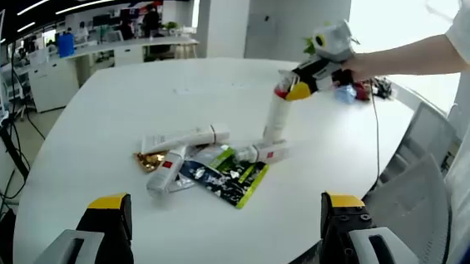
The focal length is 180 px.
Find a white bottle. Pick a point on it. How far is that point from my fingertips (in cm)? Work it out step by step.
Where the fingertips would meet: pixel (217, 188), depth ≈ 12.4 cm
White bottle: pixel (217, 132), depth ≈ 36.5 cm
Forward = object depth − fingertip depth = 36.5 − 12.4 = 24.1 cm
Right of the fingertips ≈ -0.6 cm
Down from the fingertips ≈ -2.6 cm
Straight-line distance = √(forward² + right² + down²) = √(24.1² + (-0.6)² + (-2.6)²) = 24.2 cm
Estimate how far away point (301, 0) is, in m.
2.068
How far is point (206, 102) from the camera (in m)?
0.553
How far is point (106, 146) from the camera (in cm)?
32.8
